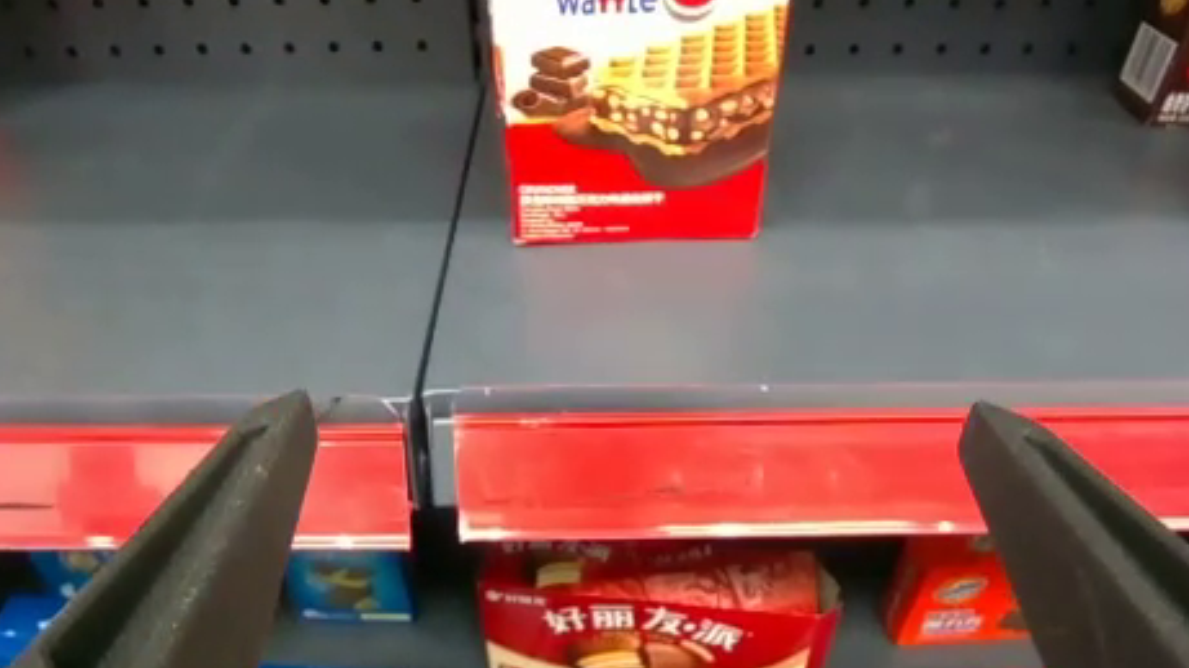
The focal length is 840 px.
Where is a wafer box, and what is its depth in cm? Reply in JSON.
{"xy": [635, 70], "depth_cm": 30.5}
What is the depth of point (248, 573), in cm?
9.6
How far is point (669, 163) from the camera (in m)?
0.328
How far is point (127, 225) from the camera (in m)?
0.361
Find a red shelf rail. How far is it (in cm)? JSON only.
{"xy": [738, 473], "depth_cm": 27.9}
